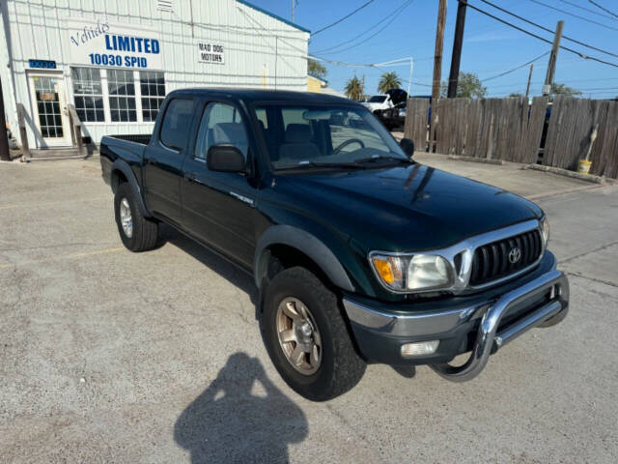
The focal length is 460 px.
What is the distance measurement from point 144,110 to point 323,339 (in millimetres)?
15335

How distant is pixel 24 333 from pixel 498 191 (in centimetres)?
377

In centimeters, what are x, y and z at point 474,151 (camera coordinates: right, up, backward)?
(560, 272, -1554)

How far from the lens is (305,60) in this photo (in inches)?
795

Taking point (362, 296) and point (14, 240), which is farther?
point (14, 240)

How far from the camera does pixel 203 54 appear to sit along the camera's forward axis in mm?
16875

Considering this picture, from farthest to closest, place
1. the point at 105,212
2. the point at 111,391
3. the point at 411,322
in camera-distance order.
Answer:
the point at 105,212 → the point at 111,391 → the point at 411,322

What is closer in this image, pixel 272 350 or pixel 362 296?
pixel 362 296

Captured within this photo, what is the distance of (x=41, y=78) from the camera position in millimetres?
13875

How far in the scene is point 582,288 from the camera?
16.1 feet

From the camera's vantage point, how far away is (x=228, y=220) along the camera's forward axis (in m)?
3.66

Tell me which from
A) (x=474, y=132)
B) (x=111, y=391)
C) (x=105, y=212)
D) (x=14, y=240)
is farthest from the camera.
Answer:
(x=474, y=132)

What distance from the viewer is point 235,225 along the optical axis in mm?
3580

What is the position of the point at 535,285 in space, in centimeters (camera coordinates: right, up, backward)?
(134, -32, -272)

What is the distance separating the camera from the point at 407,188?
3.11 metres

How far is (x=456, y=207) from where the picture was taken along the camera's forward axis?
2791 mm

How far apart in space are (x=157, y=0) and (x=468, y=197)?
51.6 feet

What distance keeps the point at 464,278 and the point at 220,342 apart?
6.52 feet

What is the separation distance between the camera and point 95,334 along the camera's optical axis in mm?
3639

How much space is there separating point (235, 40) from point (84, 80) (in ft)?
19.2

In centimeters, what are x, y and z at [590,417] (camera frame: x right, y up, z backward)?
(175, -115, -286)

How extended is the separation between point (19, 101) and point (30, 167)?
3.01 m

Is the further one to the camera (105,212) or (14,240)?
(105,212)
